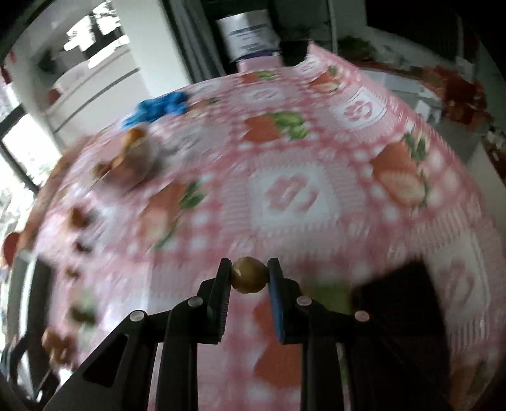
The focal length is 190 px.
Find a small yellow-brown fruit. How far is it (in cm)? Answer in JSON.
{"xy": [250, 273], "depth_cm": 10.3}
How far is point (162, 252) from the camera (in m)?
0.171
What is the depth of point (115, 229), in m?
0.204
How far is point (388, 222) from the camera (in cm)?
14.0
